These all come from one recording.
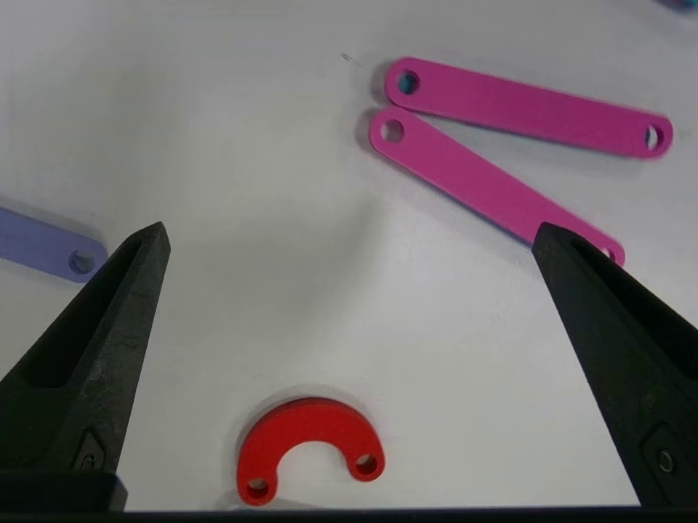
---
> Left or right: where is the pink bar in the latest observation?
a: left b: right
b
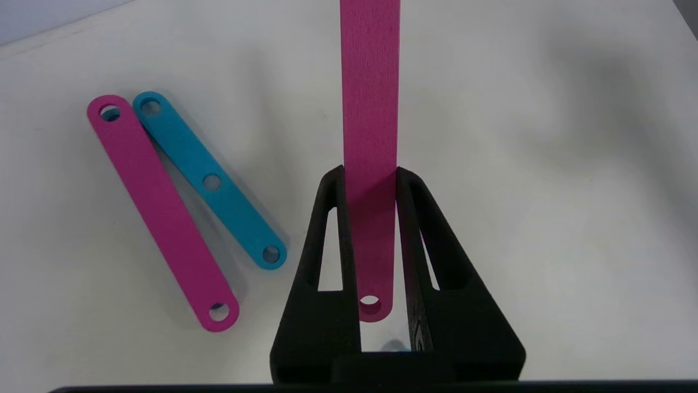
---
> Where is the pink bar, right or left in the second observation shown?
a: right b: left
b
